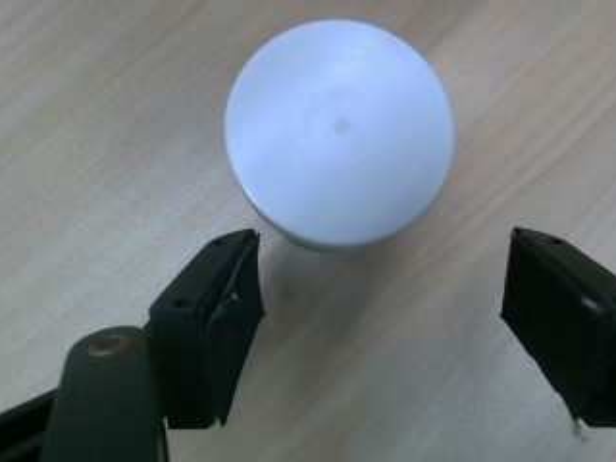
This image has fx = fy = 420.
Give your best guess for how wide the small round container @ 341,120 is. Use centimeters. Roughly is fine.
4 centimeters.
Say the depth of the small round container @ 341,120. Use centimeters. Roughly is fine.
7 centimeters.
